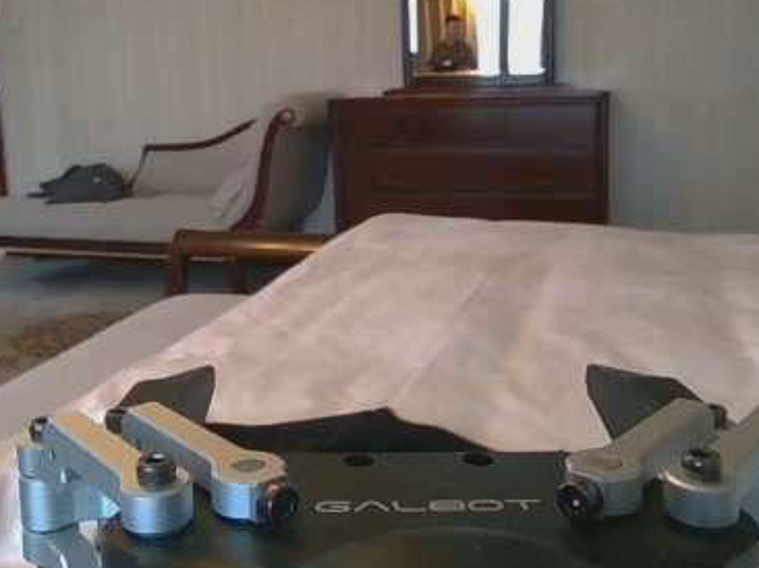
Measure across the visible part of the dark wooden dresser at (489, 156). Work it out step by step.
Real span ~ 107.1 cm
Edges: (333, 160), (605, 154)
Span in the image = sqrt((605 - 333)**2 + (160 - 154)**2) = 272 px
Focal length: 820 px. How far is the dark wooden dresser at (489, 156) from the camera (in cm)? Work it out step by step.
Depth = focal length * real span / span in the image = 820 * 107.1 / 272 = 322.9 cm
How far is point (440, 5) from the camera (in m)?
3.562
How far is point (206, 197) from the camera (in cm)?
369.9
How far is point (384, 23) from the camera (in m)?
3.657
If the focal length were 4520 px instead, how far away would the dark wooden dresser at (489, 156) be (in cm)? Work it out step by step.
Depth = focal length * real span / span in the image = 4520 * 107.1 / 272 = 1779.8 cm
